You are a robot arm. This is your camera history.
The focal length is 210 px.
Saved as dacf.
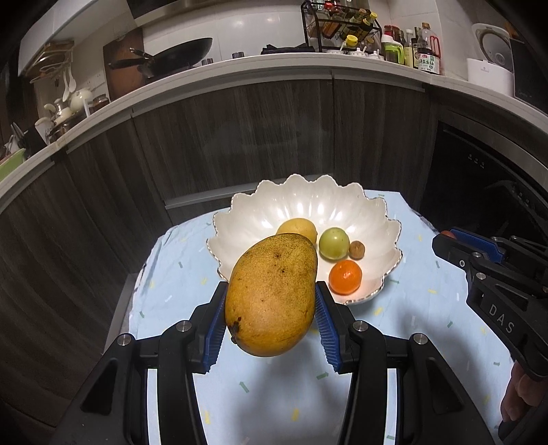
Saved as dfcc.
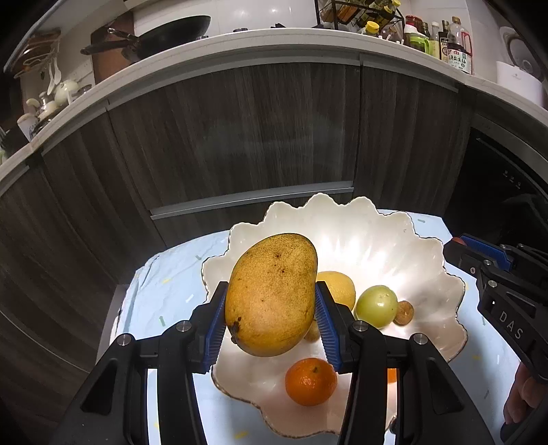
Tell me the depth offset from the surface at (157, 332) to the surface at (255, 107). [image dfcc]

0.170 meters more distance.

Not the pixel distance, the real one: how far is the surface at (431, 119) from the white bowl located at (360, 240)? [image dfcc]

My estimate is 0.480 meters.

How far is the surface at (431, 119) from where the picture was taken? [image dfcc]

0.396 meters.

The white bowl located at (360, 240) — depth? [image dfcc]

It's roughly 0.276 meters from the lens.

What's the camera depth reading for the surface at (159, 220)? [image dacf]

I'd estimate 0.705 meters.

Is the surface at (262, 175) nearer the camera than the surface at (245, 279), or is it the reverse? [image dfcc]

Pretty sure it's the surface at (245, 279).

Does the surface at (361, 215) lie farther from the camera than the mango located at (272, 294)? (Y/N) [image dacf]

Y

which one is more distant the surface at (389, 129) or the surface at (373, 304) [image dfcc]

That would be the surface at (389, 129).

